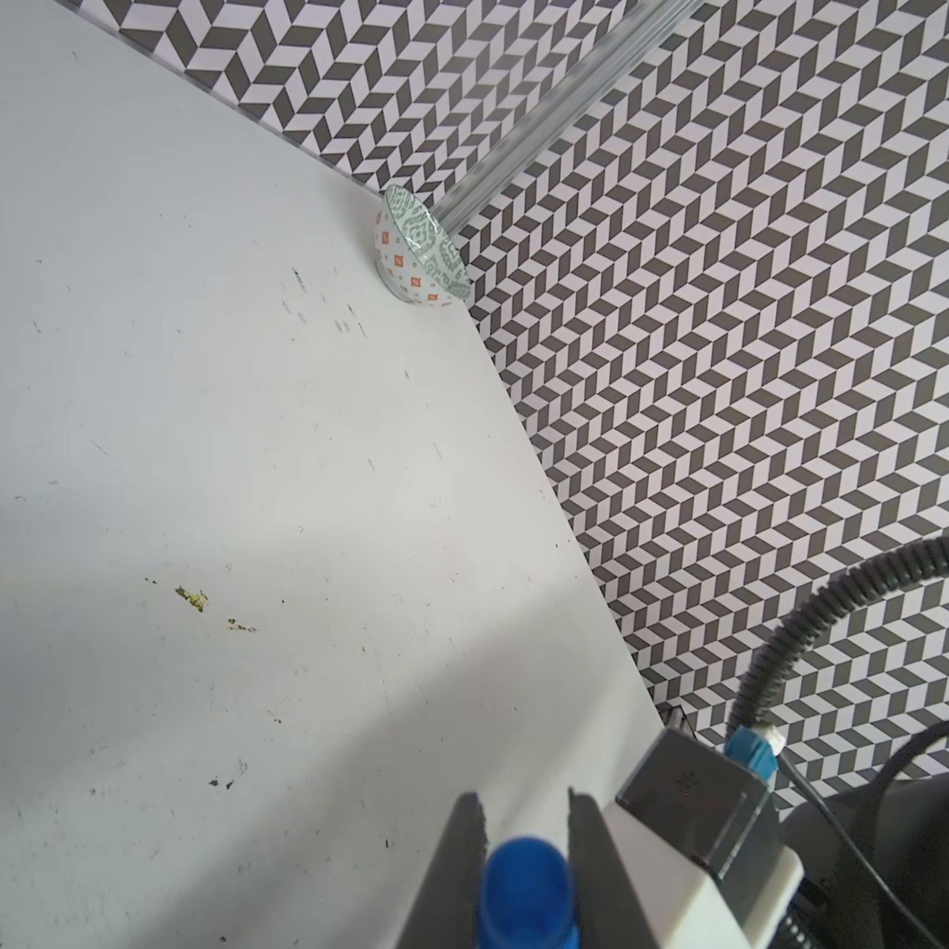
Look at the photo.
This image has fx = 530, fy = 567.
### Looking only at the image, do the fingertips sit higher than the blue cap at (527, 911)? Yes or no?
Yes

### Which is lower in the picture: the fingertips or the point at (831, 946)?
The point at (831, 946)

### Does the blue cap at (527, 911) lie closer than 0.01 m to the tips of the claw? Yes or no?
No

